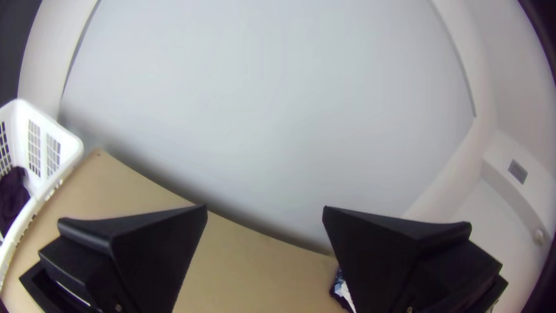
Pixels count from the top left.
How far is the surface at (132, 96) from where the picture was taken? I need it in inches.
21.8 inches
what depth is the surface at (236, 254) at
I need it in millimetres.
496 millimetres
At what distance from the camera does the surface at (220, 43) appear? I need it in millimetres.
521 millimetres
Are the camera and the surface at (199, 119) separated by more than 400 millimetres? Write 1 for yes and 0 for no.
1
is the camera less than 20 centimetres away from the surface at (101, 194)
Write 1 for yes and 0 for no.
0
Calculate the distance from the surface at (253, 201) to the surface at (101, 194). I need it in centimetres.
58.0 centimetres
